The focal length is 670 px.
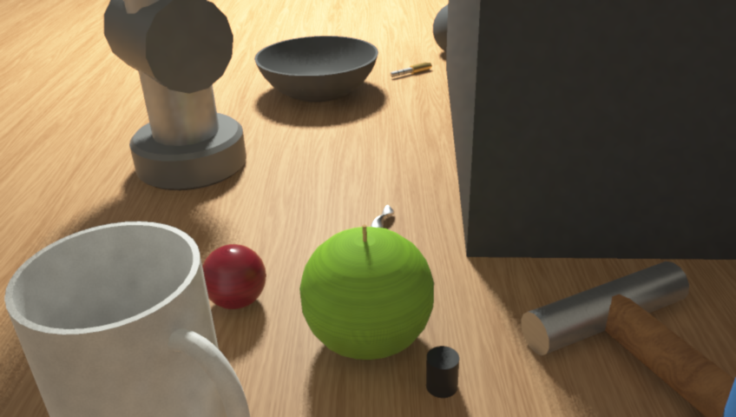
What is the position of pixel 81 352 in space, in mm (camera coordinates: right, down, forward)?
(-118, 59, 275)

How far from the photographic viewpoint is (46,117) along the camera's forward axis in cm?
74.0

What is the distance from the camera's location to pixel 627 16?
39.4 cm

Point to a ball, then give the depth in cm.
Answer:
(233, 276), 42.2 cm

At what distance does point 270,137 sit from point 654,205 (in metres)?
0.373

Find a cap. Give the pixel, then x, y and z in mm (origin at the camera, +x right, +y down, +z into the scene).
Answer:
(442,371), at (40, 89, 365)

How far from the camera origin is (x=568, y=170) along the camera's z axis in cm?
44.9

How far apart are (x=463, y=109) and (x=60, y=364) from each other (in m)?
0.355

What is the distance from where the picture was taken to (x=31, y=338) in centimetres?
27.7

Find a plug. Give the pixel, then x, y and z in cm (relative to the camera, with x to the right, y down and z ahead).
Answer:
(412, 69), at (5.4, -16.8, 81.5)

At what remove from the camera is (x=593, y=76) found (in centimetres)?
41.4

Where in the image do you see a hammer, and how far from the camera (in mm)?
(634, 331), 386 mm

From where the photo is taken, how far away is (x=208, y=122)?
59.1 cm

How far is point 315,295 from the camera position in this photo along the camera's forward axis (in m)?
0.373

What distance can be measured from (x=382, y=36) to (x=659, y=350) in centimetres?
68.4

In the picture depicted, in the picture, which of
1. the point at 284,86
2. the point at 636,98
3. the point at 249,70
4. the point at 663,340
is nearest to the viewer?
the point at 663,340

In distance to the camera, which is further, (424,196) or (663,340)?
(424,196)

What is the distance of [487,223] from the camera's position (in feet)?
1.556

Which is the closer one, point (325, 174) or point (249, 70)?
point (325, 174)

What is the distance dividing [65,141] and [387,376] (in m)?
0.466

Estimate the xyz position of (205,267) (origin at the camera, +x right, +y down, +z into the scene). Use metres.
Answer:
(-0.105, 0.038, 0.431)
